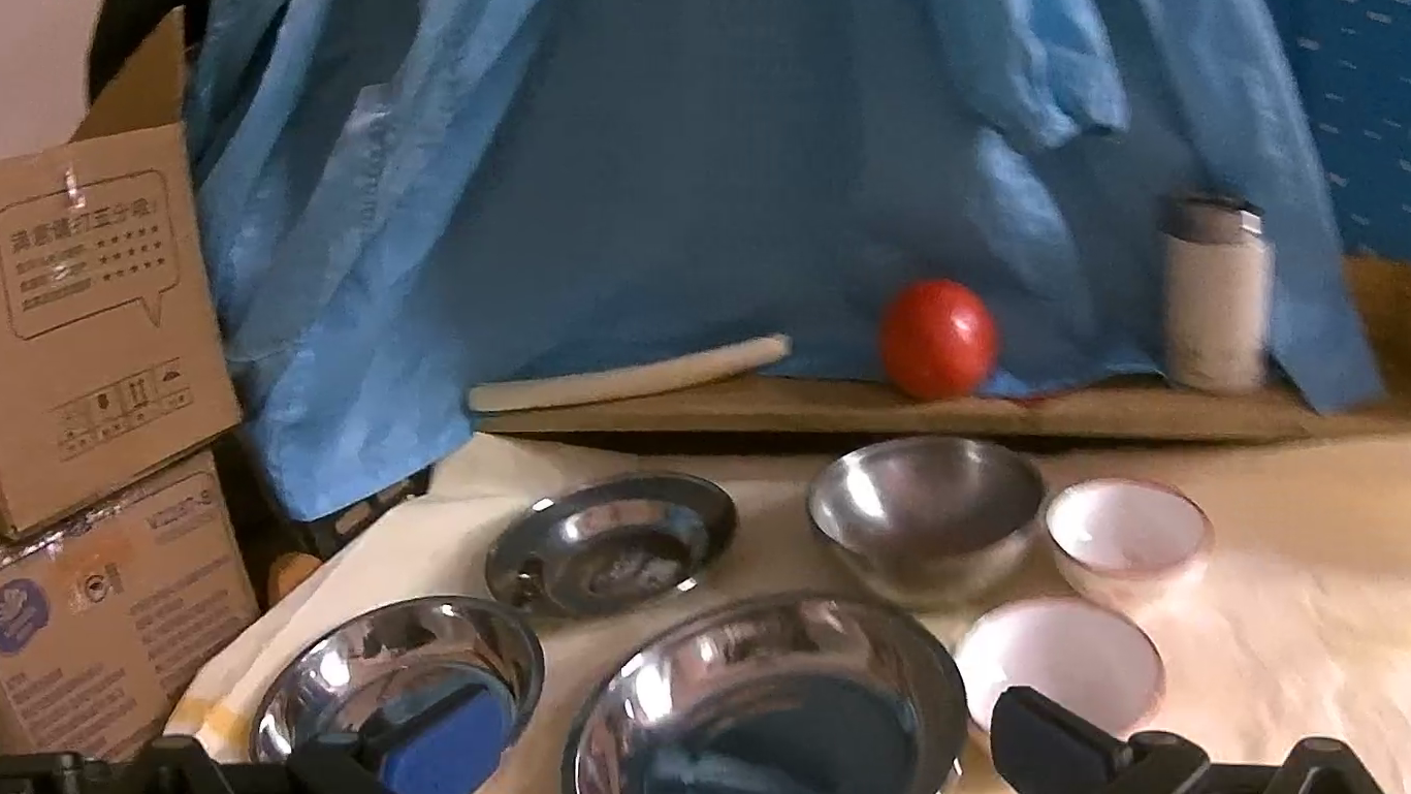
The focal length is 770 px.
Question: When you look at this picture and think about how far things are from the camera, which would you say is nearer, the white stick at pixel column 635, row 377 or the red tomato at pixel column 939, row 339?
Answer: red tomato

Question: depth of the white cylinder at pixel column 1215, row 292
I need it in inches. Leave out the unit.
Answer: 14

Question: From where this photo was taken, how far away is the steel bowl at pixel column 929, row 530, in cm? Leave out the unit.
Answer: 40

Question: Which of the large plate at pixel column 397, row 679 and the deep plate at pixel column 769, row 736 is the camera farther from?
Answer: large plate

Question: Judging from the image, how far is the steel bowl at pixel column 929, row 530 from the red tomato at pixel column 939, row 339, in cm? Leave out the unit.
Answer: 11

